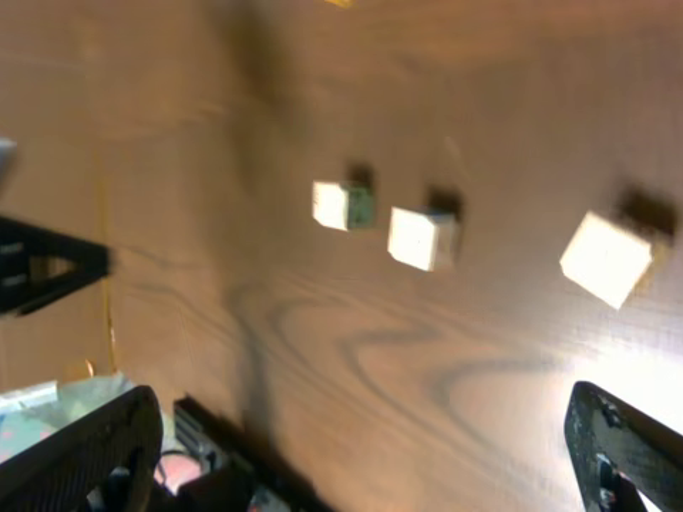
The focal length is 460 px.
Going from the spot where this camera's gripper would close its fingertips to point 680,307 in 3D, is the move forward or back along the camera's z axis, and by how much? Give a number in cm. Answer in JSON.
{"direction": "forward", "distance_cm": 11.2}

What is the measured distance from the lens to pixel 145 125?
67.5 cm

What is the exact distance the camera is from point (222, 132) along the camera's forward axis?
1.664 feet

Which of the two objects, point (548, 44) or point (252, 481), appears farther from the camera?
point (252, 481)

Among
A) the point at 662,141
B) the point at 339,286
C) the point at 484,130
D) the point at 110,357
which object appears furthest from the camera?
the point at 110,357

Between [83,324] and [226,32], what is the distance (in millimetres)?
721

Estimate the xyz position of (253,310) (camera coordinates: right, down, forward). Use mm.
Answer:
(-94, 59, 501)

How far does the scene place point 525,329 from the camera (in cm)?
26.7

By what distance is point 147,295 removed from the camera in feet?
2.476

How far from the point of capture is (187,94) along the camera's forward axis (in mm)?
563

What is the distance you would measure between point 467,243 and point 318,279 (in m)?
0.159

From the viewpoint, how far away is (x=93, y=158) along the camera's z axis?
912 millimetres

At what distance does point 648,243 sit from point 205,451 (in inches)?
21.67

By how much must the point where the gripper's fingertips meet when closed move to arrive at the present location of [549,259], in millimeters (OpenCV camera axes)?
(112, -33, 156)

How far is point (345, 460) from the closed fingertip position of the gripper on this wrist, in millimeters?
350

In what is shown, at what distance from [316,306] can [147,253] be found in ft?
1.402

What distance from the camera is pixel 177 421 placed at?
66.2 centimetres

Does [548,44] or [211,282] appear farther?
[211,282]

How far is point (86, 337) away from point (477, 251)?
91.8 cm

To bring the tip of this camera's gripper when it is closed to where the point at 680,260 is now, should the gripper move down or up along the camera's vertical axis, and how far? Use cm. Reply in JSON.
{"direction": "up", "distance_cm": 3.2}

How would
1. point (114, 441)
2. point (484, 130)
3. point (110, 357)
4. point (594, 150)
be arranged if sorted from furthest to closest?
1. point (110, 357)
2. point (484, 130)
3. point (594, 150)
4. point (114, 441)

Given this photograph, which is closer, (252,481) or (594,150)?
(594,150)

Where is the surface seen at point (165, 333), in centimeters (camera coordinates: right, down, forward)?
(-26.9, 11.9, 71.4)

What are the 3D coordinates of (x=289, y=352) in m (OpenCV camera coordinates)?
(-0.051, 0.095, 0.459)

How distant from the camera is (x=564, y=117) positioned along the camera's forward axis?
0.776 ft

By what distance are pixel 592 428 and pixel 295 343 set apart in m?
0.380

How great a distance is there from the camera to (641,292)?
0.219 m
